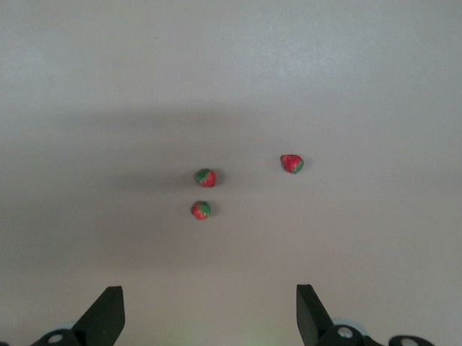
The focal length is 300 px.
Q1. Is the red strawberry at (x=292, y=162) positioned to the left or right of the gripper in this frame?
A1. right

Q2. you need to point at the red strawberry at (x=292, y=162) - up or down in your camera picture?
A2. up

Q3. How far is the red strawberry at (x=292, y=162) beyond where the jaws currently end, along the gripper axis?
A3. 33.0cm

